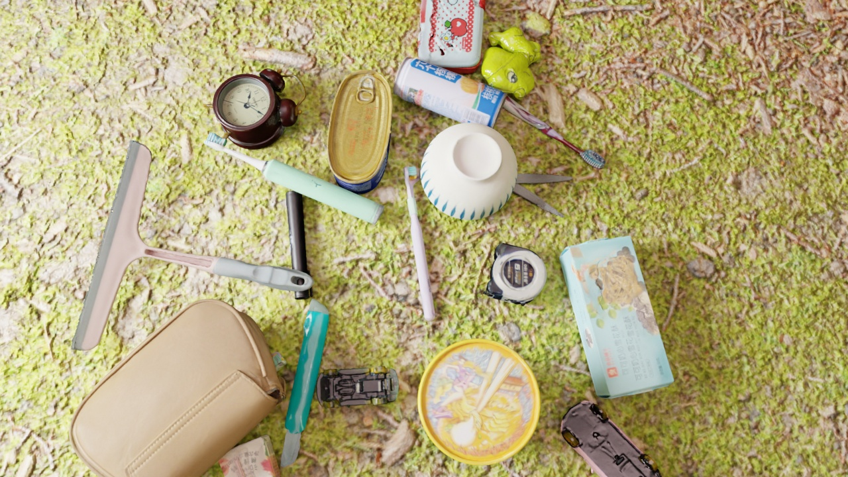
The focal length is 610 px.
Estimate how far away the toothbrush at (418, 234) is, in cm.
72.8
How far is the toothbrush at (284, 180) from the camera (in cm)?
72.2
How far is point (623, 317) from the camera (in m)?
0.67
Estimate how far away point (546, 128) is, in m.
0.76
